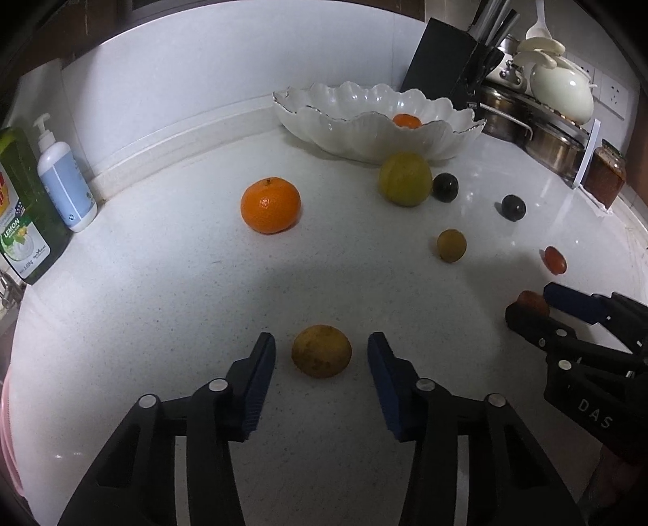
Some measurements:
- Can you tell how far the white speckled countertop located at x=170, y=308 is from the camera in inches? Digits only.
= 5.8
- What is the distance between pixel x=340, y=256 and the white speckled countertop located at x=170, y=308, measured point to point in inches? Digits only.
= 4.8
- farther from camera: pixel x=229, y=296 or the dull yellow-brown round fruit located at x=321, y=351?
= pixel x=229, y=296
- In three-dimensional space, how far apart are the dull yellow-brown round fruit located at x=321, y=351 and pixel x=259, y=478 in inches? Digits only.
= 2.8
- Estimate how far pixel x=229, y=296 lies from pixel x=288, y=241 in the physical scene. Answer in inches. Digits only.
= 2.3
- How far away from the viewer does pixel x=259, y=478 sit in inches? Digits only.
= 3.3
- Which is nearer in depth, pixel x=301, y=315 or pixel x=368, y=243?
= pixel x=301, y=315
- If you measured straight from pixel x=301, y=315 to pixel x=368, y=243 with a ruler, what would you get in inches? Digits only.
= 2.9
